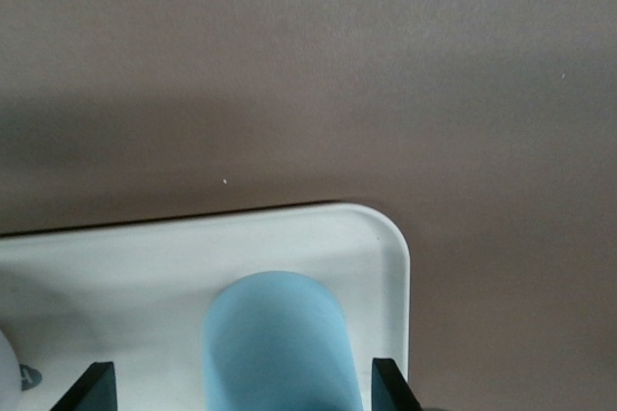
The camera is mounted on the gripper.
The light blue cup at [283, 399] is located 2.5 centimetres from the end effector's fingertips.
